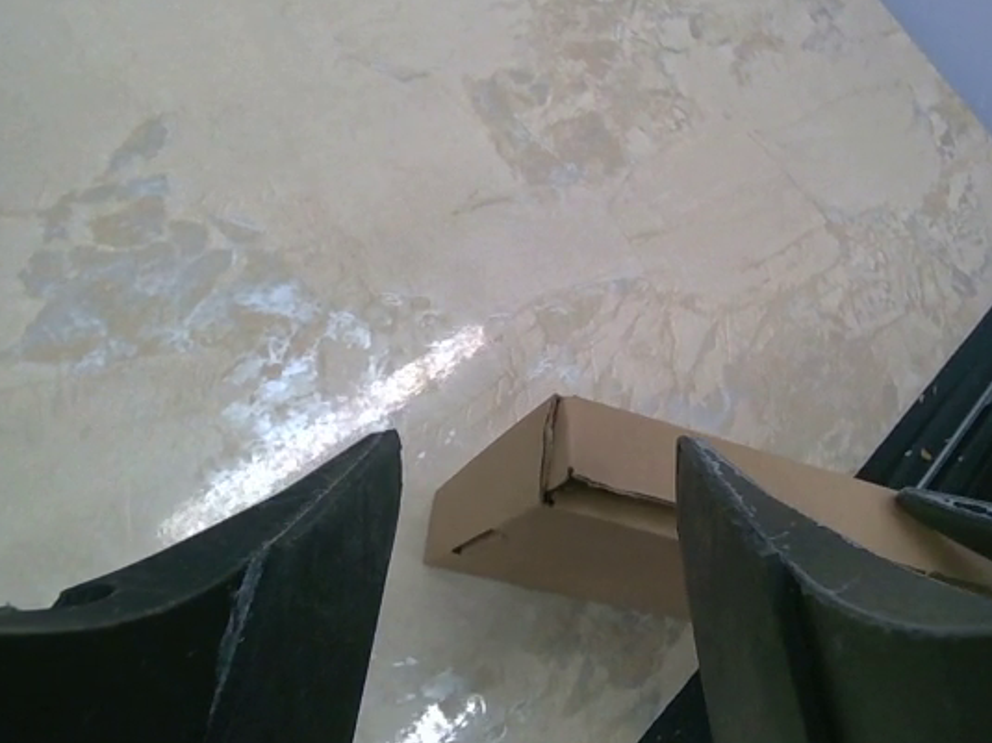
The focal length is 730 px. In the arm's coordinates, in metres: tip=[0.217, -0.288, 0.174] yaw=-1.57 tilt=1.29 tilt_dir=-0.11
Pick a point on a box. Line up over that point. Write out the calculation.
Box: pixel (560, 510)
Going straight down, the gripper lands at: (400, 552)
Offset right in the image ~ 0.020 m
Offset up in the image ~ -0.004 m
Image right, in the arm's axes = (cos(yaw), sin(yaw)) = (cos(-1.57), sin(-1.57)) = (0.001, -1.000)
Image up, in the arm's axes = (-sin(yaw), cos(yaw)) = (1.000, 0.001)
Move = offset right * image right + offset up * image up = 0.020 * (0.001, -1.000) + (-0.004) * (1.000, 0.001) = (-0.004, -0.020) m
New position = tip + move = (0.217, -0.288) + (-0.004, -0.020) = (0.213, -0.308) m
Distance to move = sqrt((-0.004)**2 + (-0.020)**2) = 0.02040 m
Lined up before the move (within 0.02 m)? 0.02040 >= 0.02, so no
